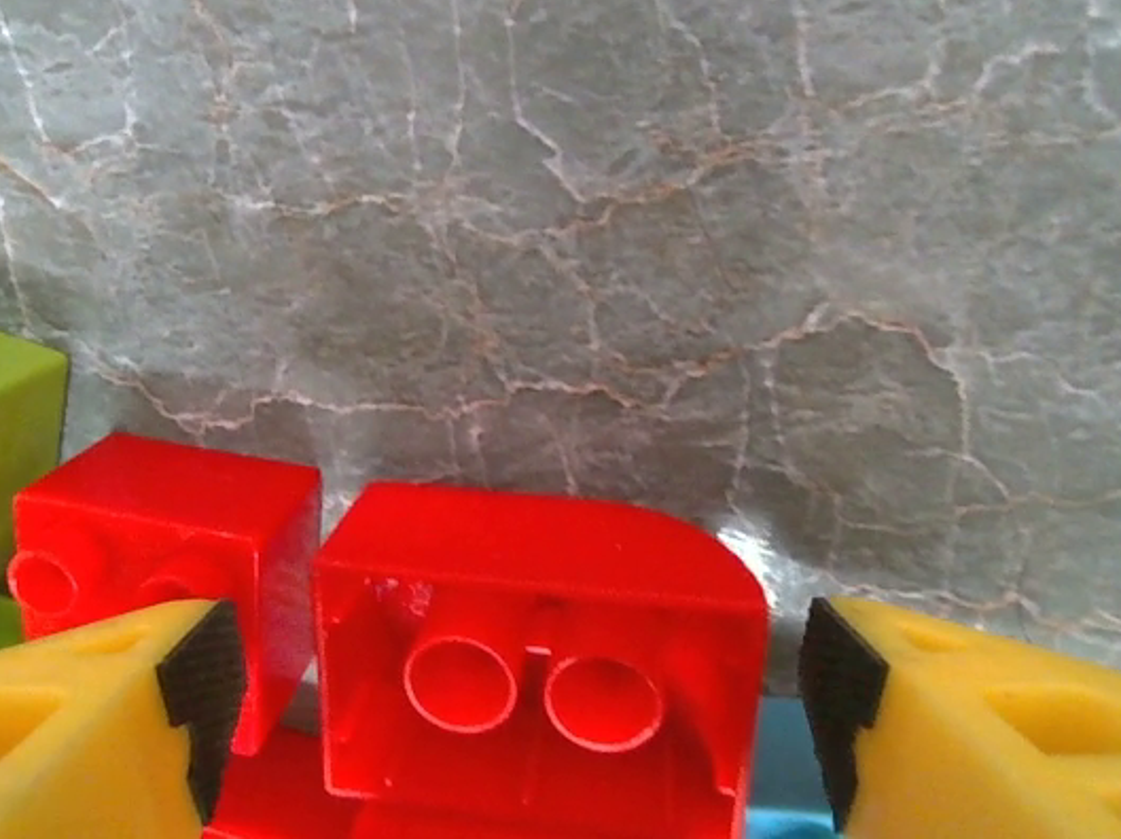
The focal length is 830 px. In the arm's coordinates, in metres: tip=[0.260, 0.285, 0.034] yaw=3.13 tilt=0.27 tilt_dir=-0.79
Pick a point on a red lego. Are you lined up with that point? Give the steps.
Red lego: pixel (541, 659)
Where the gripper would land: (520, 635)
Offset right in the picture ~ 0.002 m
Offset up in the picture ~ -0.004 m
Picture right, in the arm's axes = (cos(yaw), sin(yaw)) = (cos(3.13), sin(3.13)) = (-1.000, 0.012)
Picture up, in the arm's axes = (-sin(yaw), cos(yaw)) = (-0.012, -1.000)
Move = offset right * picture right + offset up * picture up = 0.002 * (-1.000, 0.012) + (-0.004) * (-0.012, -1.000) = (-0.002, 0.004) m
New position = tip + move = (0.260, 0.285) + (-0.002, 0.004) = (0.258, 0.289) m
Length of the move = sqrt((-0.002)**2 + 0.004**2) = 0.004 m
Lined up (within 0.02 m)? 0.004 < 0.02, so yes
